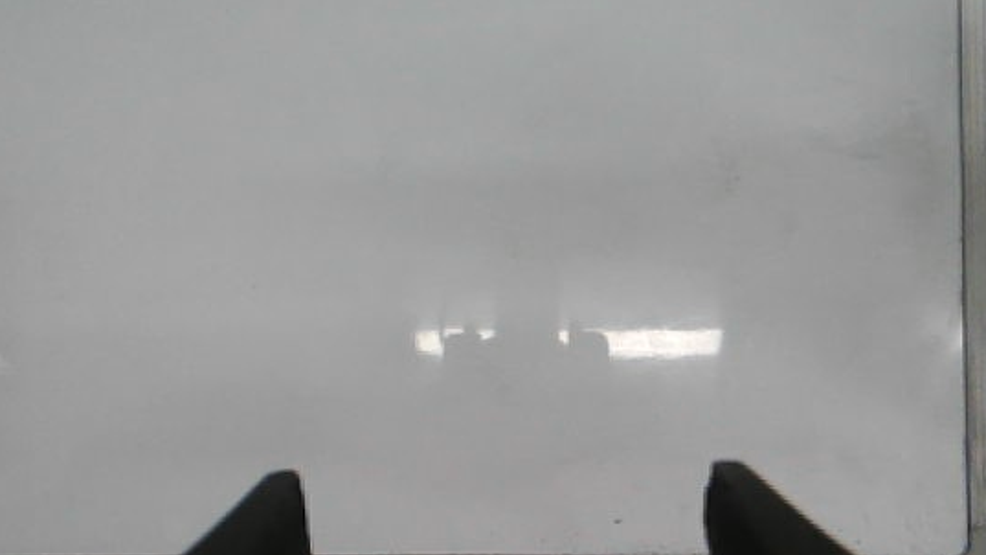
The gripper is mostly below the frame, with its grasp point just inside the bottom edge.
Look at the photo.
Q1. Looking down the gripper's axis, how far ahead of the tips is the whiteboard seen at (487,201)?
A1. Close to 196 millimetres.

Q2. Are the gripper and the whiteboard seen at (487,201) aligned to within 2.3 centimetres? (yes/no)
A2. yes

